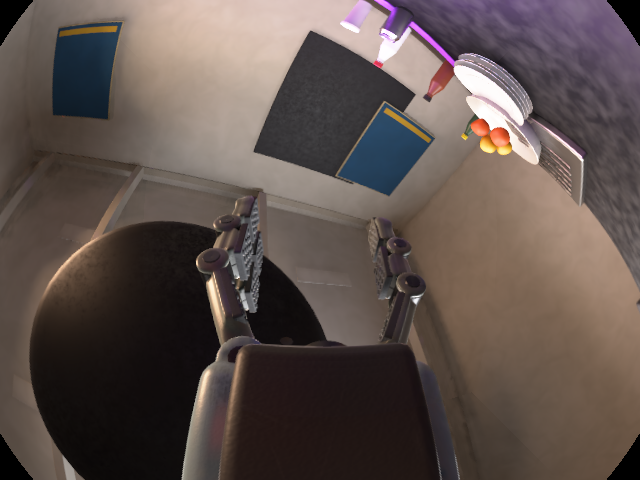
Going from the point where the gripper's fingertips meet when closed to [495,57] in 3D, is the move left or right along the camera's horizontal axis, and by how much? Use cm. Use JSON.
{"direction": "right", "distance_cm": 44.3}

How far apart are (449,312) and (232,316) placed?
4.327 meters

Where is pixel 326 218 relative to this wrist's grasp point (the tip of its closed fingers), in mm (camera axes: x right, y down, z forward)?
(124, -397, 4050)

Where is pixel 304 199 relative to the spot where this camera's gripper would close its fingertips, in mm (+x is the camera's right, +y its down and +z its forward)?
(-258, -678, 3605)

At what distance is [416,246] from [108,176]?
5889 millimetres

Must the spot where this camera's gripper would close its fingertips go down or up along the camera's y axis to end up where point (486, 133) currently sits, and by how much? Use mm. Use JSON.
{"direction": "up", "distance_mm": 380}

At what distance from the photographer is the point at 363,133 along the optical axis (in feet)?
9.560

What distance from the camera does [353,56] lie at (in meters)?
2.073

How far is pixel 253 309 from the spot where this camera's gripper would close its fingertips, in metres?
0.062

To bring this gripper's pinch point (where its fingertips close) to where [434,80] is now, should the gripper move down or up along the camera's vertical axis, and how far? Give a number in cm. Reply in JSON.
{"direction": "up", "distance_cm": 58.2}

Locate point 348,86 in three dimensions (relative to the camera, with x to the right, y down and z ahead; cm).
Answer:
(36.2, -194.7, 238.5)

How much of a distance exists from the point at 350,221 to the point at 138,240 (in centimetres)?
371.3

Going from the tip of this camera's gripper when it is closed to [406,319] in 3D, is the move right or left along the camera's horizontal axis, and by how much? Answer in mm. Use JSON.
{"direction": "right", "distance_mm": 39}

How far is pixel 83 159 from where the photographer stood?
1982mm

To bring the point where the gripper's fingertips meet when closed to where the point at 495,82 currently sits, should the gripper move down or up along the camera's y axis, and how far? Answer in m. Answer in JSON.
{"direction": "up", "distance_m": 0.401}

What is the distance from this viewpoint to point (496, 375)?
2310mm

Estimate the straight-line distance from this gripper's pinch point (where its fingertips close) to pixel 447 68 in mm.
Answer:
877

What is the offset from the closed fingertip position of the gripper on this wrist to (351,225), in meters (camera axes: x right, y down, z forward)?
(0.634, -0.285, 4.331)

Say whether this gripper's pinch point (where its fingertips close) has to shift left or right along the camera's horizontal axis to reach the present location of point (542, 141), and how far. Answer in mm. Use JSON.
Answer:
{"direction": "right", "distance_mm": 718}

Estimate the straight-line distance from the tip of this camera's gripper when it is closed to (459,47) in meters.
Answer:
0.746
